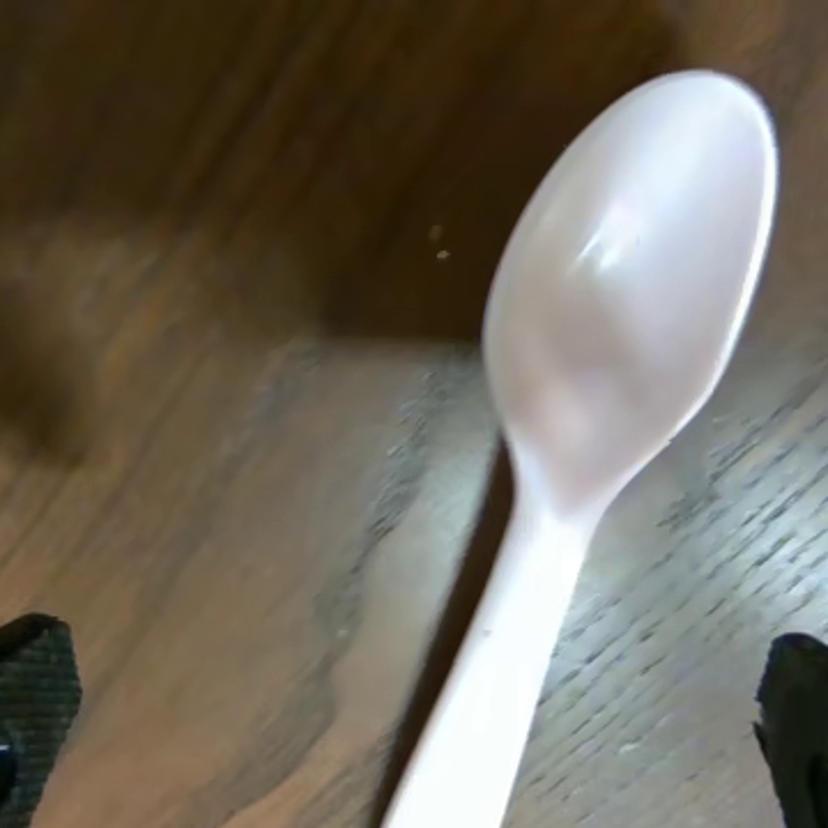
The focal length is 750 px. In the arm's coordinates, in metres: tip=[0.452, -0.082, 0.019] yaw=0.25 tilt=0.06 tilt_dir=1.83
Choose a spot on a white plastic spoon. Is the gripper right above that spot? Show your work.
White plastic spoon: pixel (612, 277)
Where the gripper would land: (411, 556)
Error right in the picture ≈ 0.027 m
Error up in the picture ≈ 0.047 m
Picture right, in the arm's axes = (cos(yaw), sin(yaw)) = (cos(0.25), sin(0.25)) = (0.969, 0.247)
Picture up, in the arm's axes = (-sin(yaw), cos(yaw)) = (-0.247, 0.969)
Move = error right * picture right + error up * picture up = 0.027 * (0.969, 0.247) + 0.047 * (-0.247, 0.969) = (0.015, 0.052) m
New position = tip + move = (0.452, -0.082) + (0.015, 0.052) = (0.467, -0.030) m
Distance to move = sqrt(0.015^2 + 0.052^2) = 0.054 m
Lined up (within 0.02 m)? 0.054 >= 0.02, so no
